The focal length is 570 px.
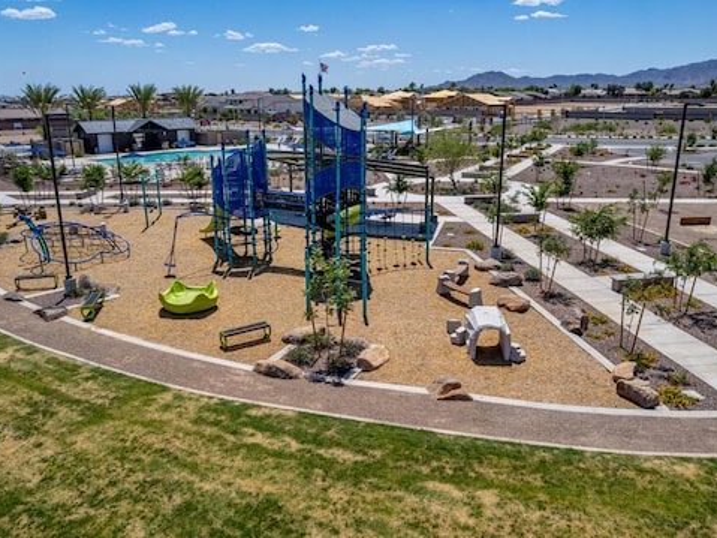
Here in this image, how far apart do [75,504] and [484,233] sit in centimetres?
2714

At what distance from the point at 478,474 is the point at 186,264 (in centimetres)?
2030

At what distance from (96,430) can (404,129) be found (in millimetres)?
56911

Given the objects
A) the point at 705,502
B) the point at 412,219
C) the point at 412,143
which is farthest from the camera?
the point at 412,143

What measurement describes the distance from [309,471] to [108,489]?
160 inches

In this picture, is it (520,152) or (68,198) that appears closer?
(68,198)

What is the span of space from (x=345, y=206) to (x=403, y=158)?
147ft

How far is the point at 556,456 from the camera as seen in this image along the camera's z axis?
12.6 metres

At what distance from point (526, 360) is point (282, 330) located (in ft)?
27.0

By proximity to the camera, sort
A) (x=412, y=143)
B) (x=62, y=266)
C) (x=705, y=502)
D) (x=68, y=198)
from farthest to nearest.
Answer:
(x=412, y=143)
(x=68, y=198)
(x=62, y=266)
(x=705, y=502)

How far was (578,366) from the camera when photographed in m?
17.1

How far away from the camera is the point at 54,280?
83.4 feet

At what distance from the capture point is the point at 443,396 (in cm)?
1522

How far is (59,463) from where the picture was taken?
12433 millimetres

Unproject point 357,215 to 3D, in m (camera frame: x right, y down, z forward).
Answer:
(-0.07, -2.54, 27.00)

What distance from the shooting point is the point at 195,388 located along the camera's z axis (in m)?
15.8

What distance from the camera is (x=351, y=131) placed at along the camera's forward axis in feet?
77.7

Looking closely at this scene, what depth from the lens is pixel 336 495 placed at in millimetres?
11356

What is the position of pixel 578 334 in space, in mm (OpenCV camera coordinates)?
(7430, 2222, 19397)

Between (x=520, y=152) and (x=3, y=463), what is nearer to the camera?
(x=3, y=463)

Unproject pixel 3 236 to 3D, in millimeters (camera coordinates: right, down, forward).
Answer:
(-19873, -1848, 31881)

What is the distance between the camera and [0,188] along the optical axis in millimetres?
51548

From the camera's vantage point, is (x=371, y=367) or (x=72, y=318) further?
(x=72, y=318)
